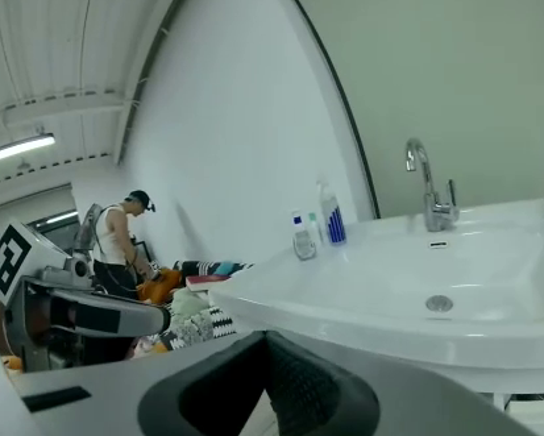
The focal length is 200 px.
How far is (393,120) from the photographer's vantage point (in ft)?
2.22

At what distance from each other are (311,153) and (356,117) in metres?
0.27

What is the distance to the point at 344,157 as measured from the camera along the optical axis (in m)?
0.69

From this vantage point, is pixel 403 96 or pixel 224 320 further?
pixel 224 320

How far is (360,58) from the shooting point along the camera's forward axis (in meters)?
0.68

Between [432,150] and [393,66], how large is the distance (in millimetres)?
359

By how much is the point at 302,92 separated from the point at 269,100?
6.69 inches

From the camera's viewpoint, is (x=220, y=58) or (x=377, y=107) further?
(x=220, y=58)

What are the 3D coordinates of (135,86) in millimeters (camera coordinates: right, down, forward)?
(-1472, -1462, 1721)

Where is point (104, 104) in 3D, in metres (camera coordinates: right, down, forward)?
(-1.943, -1.371, 1.777)

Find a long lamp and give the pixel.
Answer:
(11, 152)

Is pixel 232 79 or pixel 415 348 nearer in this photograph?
pixel 415 348

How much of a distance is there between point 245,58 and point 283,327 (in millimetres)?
1100

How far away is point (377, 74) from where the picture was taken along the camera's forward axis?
0.66 m

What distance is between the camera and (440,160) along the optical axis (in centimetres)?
59.8

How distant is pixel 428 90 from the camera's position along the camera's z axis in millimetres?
557

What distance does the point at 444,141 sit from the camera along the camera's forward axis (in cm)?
57.3

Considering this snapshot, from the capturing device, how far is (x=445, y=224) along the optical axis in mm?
443
